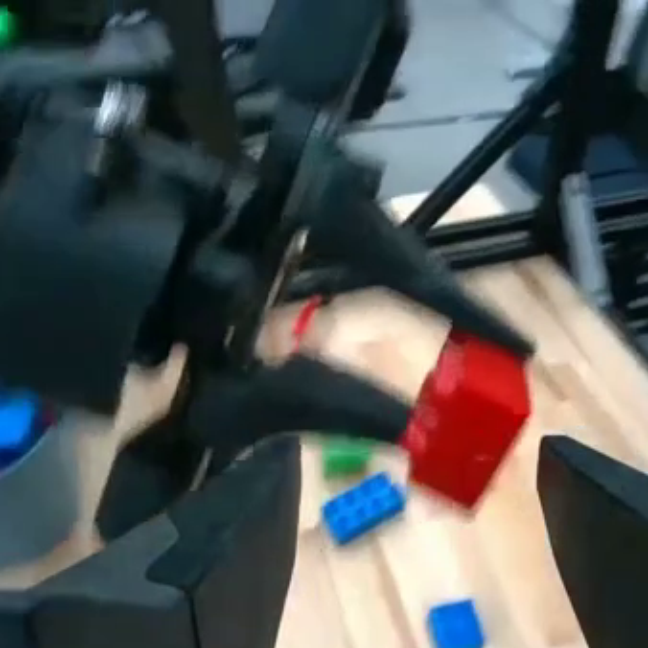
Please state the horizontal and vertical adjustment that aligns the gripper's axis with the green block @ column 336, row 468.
The in-plane displacement from the gripper axis to the green block @ column 336, row 468 amounts to 3.7 centimeters to the left and 22.2 centimeters down.
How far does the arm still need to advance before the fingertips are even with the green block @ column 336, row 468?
Along the tool axis, the green block @ column 336, row 468 sits beyond the tool tip by 37.1 centimeters.
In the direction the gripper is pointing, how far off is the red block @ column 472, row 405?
The axial distance from the jaws to the red block @ column 472, row 405 is 4.8 centimeters.
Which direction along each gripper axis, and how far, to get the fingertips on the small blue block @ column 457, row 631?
Using the gripper's own axes, the move from the fingertips to the small blue block @ column 457, row 631 is 5.1 centimeters to the right, 26.9 centimeters down and 23.5 centimeters forward.
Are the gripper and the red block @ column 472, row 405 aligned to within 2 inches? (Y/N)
Y
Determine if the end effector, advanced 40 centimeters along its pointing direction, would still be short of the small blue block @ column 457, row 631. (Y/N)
N
